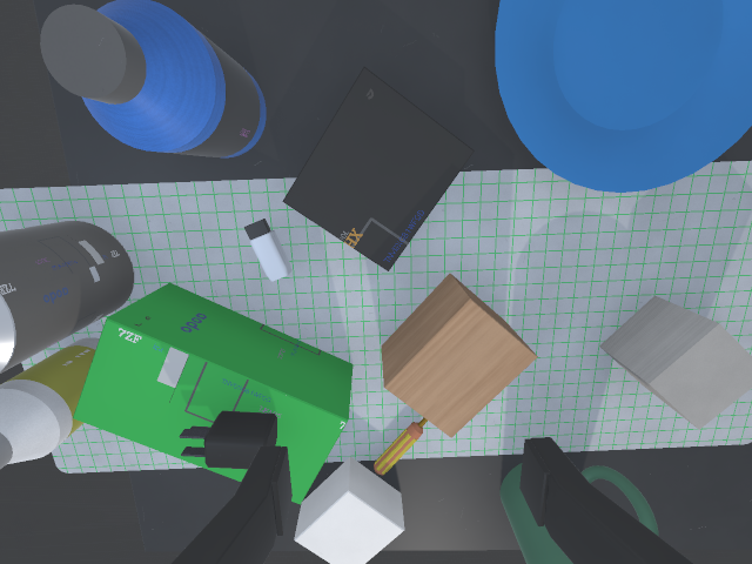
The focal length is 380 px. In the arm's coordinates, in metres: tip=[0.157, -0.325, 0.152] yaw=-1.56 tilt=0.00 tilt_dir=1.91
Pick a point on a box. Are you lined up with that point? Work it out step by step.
Box: at (210, 373)
Spot straight below the gripper: (384, 290)
Offset right in the image ≈ -0.109 m
Offset up in the image ≈ -0.026 m
Image right, in the arm's axes = (cos(yaw), sin(yaw)) = (cos(-1.56), sin(-1.56)) = (0.011, -1.000)
Image up, in the arm's axes = (-sin(yaw), cos(yaw)) = (1.000, 0.011)
Move = offset right × image right + offset up × image up = -0.109 × (0.011, -1.000) + (-0.026) × (1.000, 0.011) = (-0.027, 0.109) m
Goal = tip + move = (0.157, -0.325) + (-0.027, 0.109) = (0.130, -0.216) m
Length of the move = √((-0.027)² + 0.109²) = 0.112 m
Lined up (within 0.02 m)? 0.112 ≥ 0.02, so no
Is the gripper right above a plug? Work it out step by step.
Plug: at (268, 250)
Spot straight below the gripper: (384, 290)
Offset right in the image ≈ -0.083 m
Offset up in the image ≈ 0.039 m
Image right, in the arm's axes = (cos(yaw), sin(yaw)) = (cos(-1.56), sin(-1.56)) = (0.011, -1.000)
Image up, in the arm's axes = (-sin(yaw), cos(yaw)) = (1.000, 0.011)
Move = offset right × image right + offset up × image up = -0.083 × (0.011, -1.000) + 0.039 × (1.000, 0.011) = (0.038, 0.083) m
Goal = tip + move = (0.157, -0.325) + (0.038, 0.083) = (0.195, -0.242) m
Length of the move = √(0.038² + 0.083²) = 0.091 m
Lined up (within 0.02 m)? 0.091 ≥ 0.02, so no
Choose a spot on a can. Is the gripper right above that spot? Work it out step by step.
Can: at (56, 284)
Spot straight below the gripper: (384, 290)
Offset right in the image ≈ -0.190 m
Offset up in the image ≈ 0.032 m
Image right, in the arm's axes = (cos(yaw), sin(yaw)) = (cos(-1.56), sin(-1.56)) = (0.011, -1.000)
Image up, in the arm's axes = (-sin(yaw), cos(yaw)) = (1.000, 0.011)
Move = offset right × image right + offset up × image up = -0.190 × (0.011, -1.000) + 0.032 × (1.000, 0.011) = (0.030, 0.190) m
Goal = tip + move = (0.157, -0.325) + (0.030, 0.190) = (0.187, -0.135) m
Length of the move = √(0.030² + 0.190²) = 0.192 m
Lined up (within 0.02 m)? 0.192 ≥ 0.02, so no
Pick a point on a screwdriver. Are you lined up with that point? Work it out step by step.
Screwdriver: at (398, 447)
Spot straight below the gripper: (384, 290)
Offset right in the image ≈ 0.011 m
Offset up in the image ≈ -0.137 m
Image right, in the arm's axes = (cos(yaw), sin(yaw)) = (cos(-1.56), sin(-1.56)) = (0.011, -1.000)
Image up, in the arm's axes = (-sin(yaw), cos(yaw)) = (1.000, 0.011)
Move = offset right × image right + offset up × image up = 0.011 × (0.011, -1.000) + (-0.137) × (1.000, 0.011) = (-0.137, -0.013) m
Goal = tip + move = (0.157, -0.325) + (-0.137, -0.013) = (0.020, -0.338) m
Length of the move = √((-0.137)² + (-0.013)²) = 0.138 m
Lined up (within 0.02 m)? 0.138 ≥ 0.02, so no
